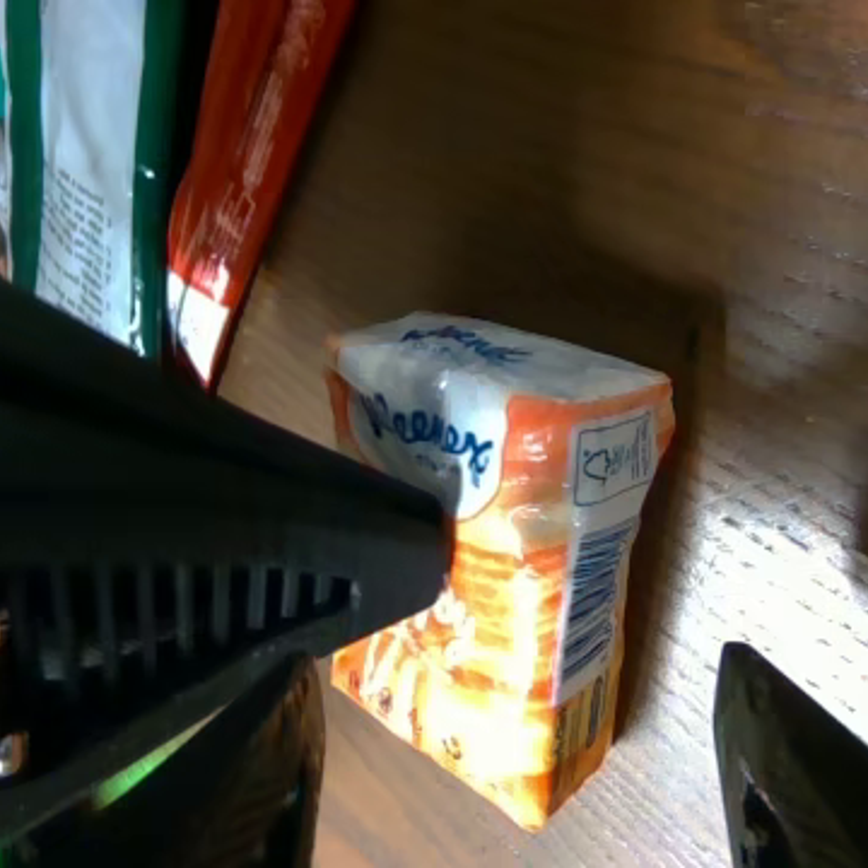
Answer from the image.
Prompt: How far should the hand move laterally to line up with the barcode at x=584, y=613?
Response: 1.1 cm right

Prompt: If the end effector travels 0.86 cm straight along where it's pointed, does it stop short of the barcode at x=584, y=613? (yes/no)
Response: Yes

